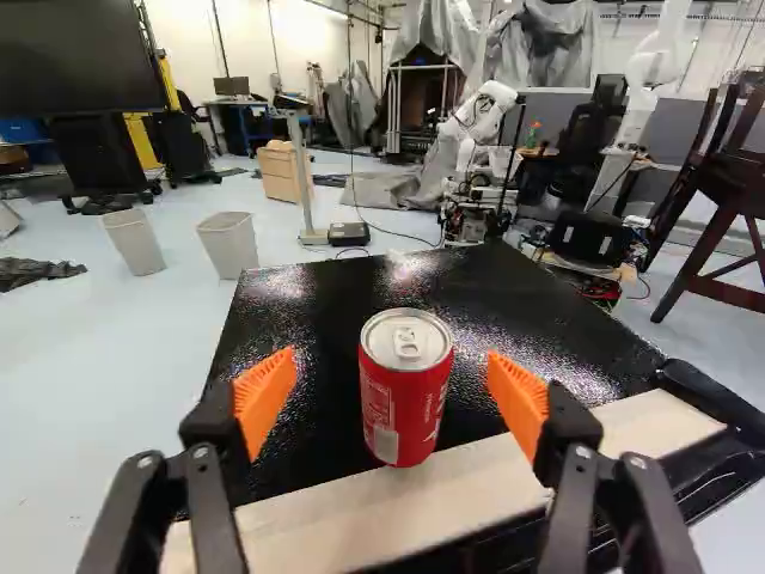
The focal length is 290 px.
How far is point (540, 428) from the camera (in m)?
0.122
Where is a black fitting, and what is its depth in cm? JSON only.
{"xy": [716, 398], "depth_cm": 24.4}
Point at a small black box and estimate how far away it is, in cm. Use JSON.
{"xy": [348, 233], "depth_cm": 247.6}
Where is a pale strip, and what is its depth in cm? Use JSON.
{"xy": [281, 531], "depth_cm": 17.6}
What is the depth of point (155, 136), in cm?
363.3
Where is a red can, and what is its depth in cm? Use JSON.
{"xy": [407, 401], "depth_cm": 16.4}
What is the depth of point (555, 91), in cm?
274.3
